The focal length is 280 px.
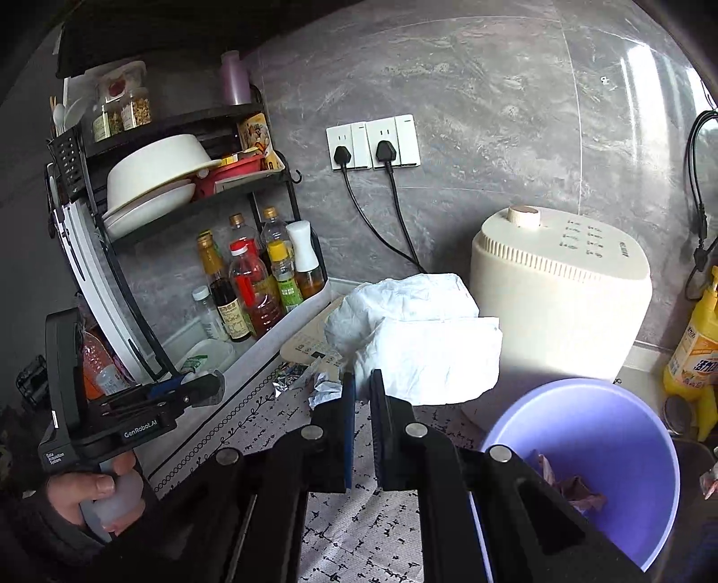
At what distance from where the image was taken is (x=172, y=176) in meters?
0.272

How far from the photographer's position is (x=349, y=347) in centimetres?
13.3

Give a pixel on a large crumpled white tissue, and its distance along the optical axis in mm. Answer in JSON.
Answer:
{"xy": [422, 337], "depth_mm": 118}

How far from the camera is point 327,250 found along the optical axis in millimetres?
609

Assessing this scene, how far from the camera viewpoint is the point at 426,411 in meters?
0.366

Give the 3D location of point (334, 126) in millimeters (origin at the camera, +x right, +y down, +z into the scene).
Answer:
(-47, -335, 427)

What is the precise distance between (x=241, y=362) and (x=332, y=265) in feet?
0.971

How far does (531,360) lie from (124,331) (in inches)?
25.11

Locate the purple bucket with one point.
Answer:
(583,470)

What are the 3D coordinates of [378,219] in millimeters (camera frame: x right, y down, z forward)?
(37, -166, 495)

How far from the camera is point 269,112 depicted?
0.472 meters

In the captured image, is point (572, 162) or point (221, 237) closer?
point (572, 162)

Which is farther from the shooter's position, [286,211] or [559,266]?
[286,211]

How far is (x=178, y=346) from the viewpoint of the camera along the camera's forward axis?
536mm

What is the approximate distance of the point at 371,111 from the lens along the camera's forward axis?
1.241 feet

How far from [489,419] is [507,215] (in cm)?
24.1

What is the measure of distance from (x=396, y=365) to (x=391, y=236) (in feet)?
1.373

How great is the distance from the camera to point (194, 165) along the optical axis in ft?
1.011

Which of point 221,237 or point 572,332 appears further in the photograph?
point 221,237

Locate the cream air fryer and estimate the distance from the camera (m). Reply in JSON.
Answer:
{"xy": [560, 305], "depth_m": 0.175}
